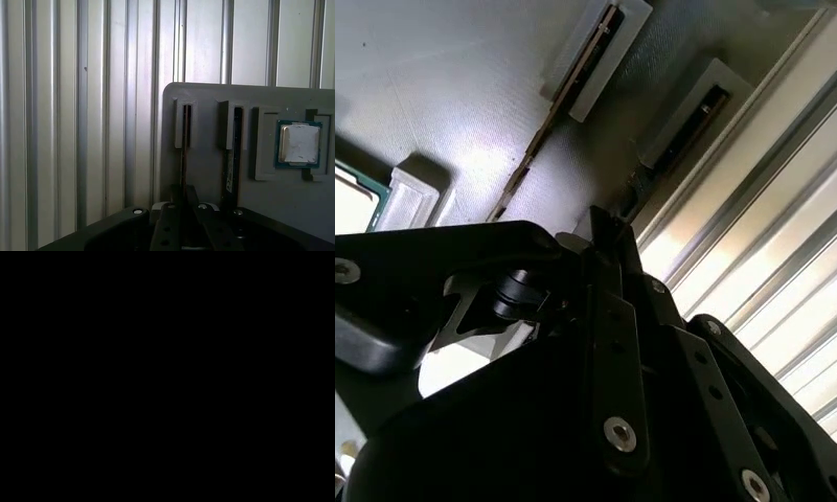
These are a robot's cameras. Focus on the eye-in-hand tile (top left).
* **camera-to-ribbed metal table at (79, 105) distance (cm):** 17
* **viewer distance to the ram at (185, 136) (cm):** 16
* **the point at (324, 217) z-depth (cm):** 17
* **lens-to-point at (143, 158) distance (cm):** 17
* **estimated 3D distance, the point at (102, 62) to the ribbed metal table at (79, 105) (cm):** 4
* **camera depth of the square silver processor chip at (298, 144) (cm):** 16
